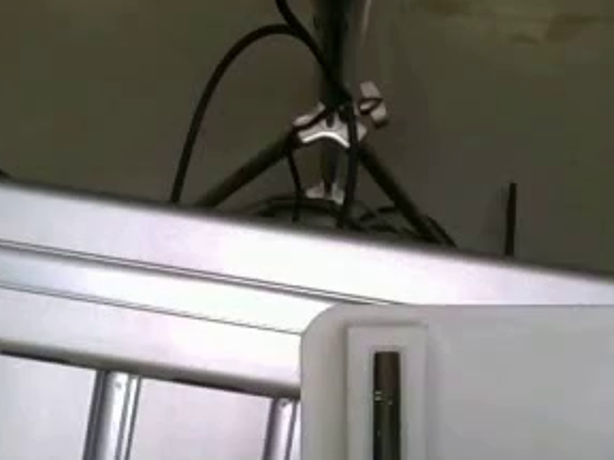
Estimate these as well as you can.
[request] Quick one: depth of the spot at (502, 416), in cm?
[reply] 17.6 centimeters
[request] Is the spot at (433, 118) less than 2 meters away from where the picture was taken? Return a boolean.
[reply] true
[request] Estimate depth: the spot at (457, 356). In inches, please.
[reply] 7.0 inches
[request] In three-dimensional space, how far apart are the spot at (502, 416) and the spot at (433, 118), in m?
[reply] 0.927 meters
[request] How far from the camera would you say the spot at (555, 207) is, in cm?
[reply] 105.5 centimeters
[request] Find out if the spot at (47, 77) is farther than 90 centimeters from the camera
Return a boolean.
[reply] true
